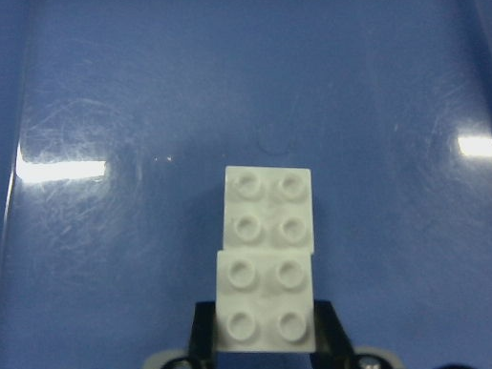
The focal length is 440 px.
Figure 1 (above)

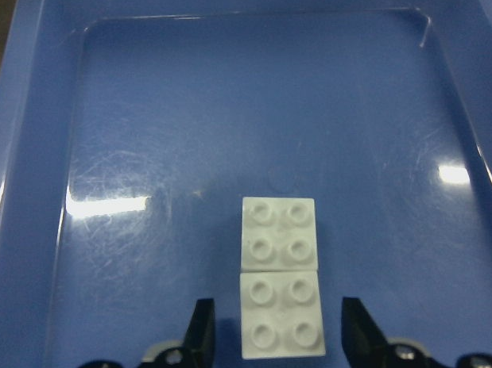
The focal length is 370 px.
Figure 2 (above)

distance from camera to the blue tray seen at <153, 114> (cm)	20
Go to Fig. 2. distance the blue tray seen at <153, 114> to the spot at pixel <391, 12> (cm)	17
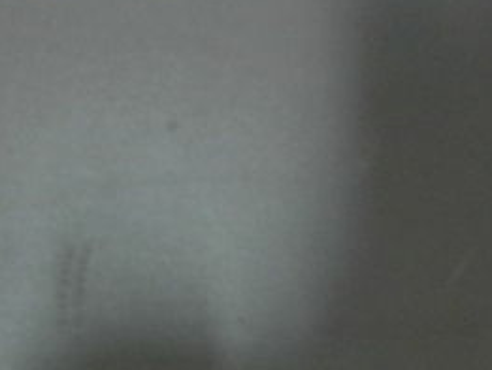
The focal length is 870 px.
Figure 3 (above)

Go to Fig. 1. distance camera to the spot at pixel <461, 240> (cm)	18
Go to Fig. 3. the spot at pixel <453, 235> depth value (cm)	16
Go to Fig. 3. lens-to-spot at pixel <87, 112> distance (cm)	16
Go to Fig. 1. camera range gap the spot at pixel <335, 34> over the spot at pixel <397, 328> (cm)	4
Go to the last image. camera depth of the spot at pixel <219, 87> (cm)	16
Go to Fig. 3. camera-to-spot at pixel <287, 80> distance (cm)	16
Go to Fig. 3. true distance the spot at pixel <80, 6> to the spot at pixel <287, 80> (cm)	4
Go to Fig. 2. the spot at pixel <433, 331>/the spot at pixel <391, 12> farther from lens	spot at pixel <391, 12>
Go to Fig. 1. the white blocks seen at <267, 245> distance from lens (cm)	16
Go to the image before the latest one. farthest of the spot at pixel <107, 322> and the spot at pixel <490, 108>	spot at pixel <490, 108>
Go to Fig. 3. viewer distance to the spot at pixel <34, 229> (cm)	16
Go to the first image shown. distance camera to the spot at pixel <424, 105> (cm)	20
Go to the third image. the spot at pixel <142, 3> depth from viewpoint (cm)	16
